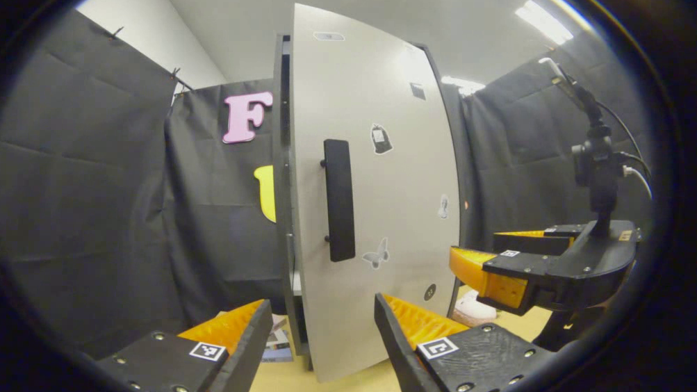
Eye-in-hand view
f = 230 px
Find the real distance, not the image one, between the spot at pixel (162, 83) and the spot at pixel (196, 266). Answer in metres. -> It comes to 1.208 m.
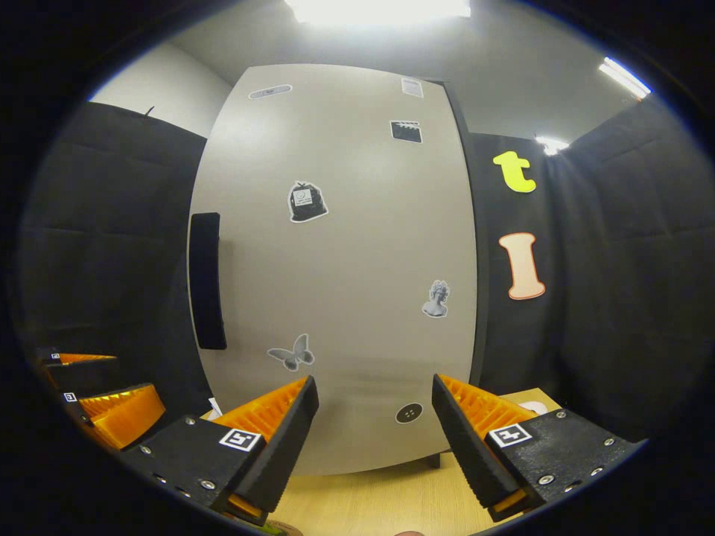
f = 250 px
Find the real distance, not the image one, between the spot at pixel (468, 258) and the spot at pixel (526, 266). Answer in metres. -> It comes to 0.671 m.
